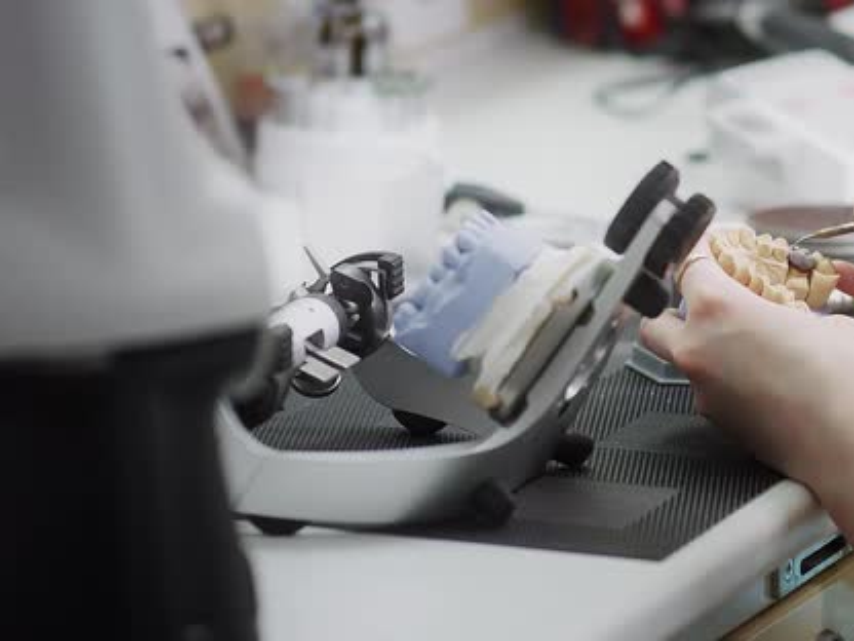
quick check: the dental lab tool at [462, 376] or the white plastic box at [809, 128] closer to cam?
The dental lab tool is closer to the camera.
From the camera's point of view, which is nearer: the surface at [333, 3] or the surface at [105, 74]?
The surface at [105, 74], I think.
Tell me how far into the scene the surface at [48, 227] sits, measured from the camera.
The surface at [48, 227] sits about 32.4 in away.
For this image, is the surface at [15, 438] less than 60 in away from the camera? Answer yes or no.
Yes
